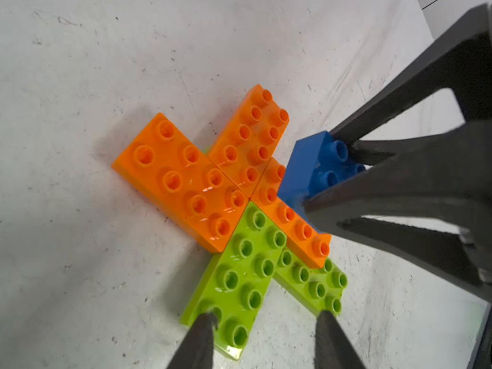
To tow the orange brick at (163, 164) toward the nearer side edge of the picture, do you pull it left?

yes

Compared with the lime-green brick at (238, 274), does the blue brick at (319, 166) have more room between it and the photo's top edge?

no

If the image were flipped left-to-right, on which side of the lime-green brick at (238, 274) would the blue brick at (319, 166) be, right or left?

left

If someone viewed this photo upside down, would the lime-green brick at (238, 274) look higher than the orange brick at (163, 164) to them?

yes

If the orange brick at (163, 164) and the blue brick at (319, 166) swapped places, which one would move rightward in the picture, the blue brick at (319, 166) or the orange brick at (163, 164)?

the orange brick

